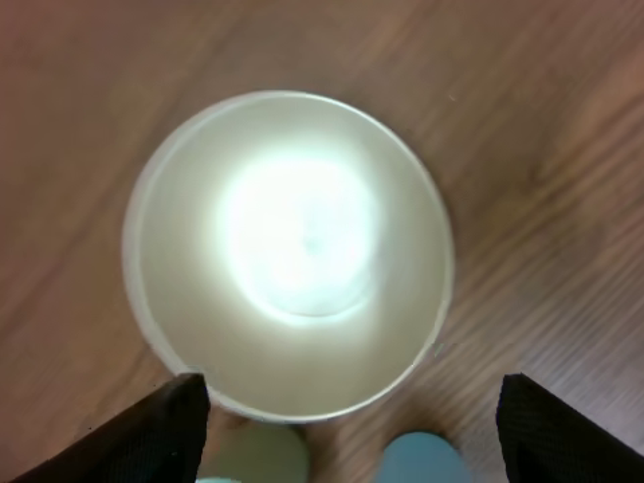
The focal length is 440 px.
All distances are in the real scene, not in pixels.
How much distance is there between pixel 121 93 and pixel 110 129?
0.025 metres

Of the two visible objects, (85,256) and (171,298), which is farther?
(85,256)

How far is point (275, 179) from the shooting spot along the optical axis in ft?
0.914

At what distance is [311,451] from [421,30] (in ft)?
0.920

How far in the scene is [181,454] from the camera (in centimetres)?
8.6

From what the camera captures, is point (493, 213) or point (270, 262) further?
point (270, 262)

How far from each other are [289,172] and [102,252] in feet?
0.479

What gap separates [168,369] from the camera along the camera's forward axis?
1.015ft

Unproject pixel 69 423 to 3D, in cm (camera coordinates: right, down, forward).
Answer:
(-18.9, 13.7, 33.5)

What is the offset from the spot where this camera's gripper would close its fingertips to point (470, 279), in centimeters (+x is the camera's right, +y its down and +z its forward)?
(8.6, -1.1, 16.9)

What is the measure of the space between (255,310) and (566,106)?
0.227 meters

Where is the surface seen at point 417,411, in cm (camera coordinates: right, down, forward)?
(6.3, 11.1, 28.1)

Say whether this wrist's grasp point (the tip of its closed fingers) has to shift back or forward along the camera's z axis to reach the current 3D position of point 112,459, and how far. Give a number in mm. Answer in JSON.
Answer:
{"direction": "back", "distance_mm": 32}

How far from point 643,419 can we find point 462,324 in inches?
4.85

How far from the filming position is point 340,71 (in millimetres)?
264

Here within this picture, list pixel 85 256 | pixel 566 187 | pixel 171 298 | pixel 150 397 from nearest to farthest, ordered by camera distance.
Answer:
1. pixel 150 397
2. pixel 566 187
3. pixel 171 298
4. pixel 85 256

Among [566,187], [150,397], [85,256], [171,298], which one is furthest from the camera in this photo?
[85,256]

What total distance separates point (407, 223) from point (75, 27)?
9.95 inches

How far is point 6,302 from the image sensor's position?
332mm

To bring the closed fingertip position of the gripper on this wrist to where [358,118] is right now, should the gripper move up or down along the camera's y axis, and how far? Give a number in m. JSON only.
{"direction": "up", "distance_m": 0.107}

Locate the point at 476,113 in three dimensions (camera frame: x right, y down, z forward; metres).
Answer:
(0.091, -0.075, 0.251)

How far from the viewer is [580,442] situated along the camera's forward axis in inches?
2.43

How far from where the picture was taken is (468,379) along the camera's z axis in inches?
10.69

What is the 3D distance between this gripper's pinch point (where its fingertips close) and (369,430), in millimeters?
216

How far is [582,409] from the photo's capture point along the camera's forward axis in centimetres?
26.0

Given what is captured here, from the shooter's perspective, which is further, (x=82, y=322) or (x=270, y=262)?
(x=82, y=322)

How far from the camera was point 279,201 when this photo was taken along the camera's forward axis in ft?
0.919
